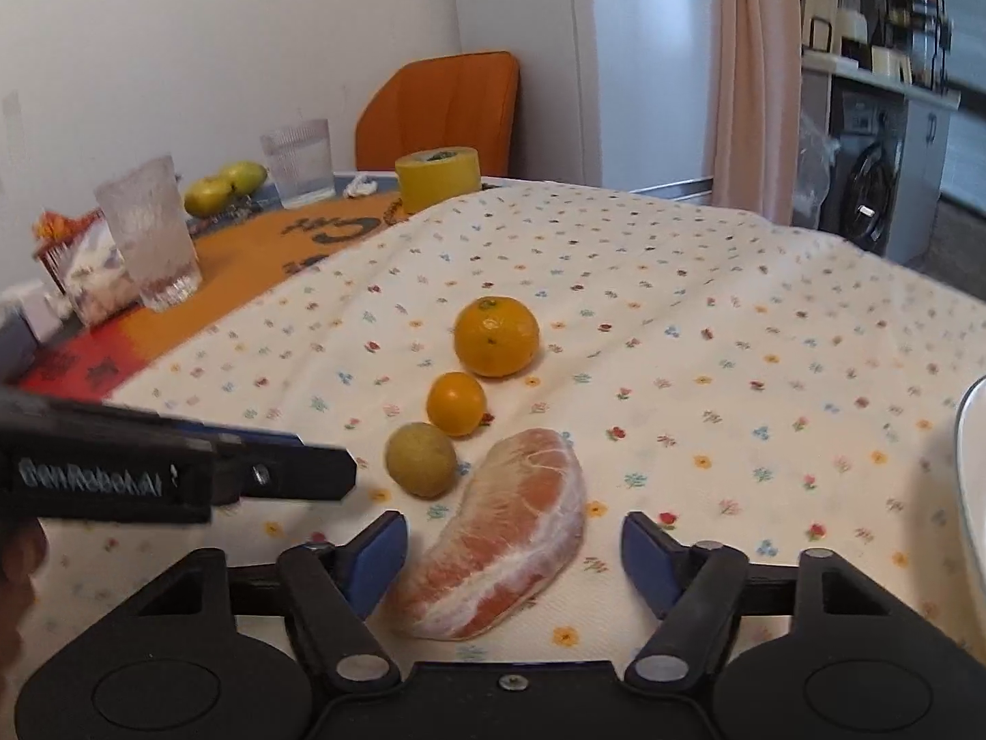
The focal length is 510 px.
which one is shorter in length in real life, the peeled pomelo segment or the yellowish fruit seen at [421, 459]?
yellowish fruit
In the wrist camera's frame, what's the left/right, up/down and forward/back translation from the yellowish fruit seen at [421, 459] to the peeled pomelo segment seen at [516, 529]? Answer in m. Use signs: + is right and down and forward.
(+0.033, +0.018, -0.027)
